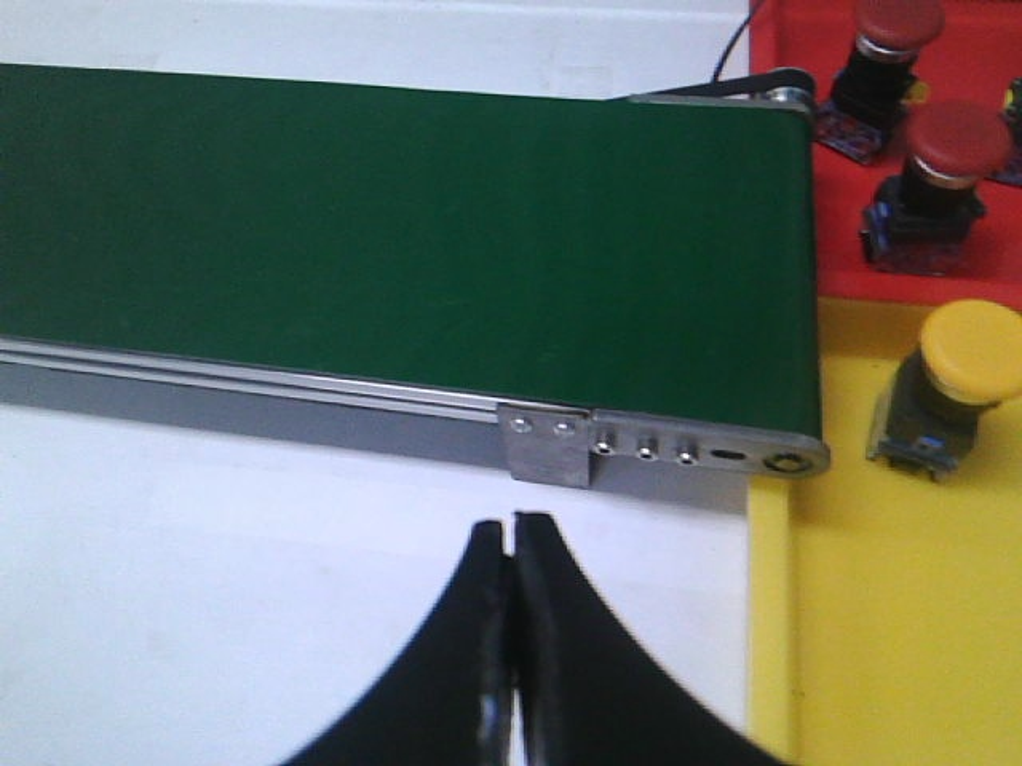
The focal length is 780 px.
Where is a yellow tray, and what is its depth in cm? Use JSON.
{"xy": [885, 626], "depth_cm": 29.5}
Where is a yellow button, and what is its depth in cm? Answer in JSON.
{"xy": [970, 339], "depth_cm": 26.5}
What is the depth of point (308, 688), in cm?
30.4
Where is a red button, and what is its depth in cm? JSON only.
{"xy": [896, 24], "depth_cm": 34.3}
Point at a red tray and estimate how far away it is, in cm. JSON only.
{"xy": [974, 59], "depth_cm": 43.4}
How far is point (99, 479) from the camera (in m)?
0.355
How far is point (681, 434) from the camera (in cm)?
27.0
